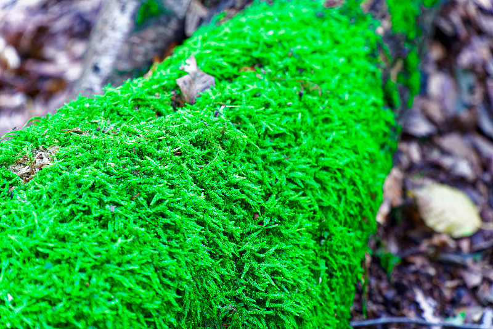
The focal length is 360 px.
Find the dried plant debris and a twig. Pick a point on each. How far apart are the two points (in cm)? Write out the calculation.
Dried plant debris: at (447, 210), depth: about 36.5 cm
Twig: at (411, 321), depth: about 29.3 cm
Gap in the image plane: about 10.7 cm
Depth gap = 36.5 - 29.3 = 7.2 cm
Distance = sqrt(gap in the image plane^2 + depth gap^2) = sqrt(10.7^2 + 7.2^2) = 12.9 cm
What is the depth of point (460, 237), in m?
0.366
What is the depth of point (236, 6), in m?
0.321
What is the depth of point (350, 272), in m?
0.234
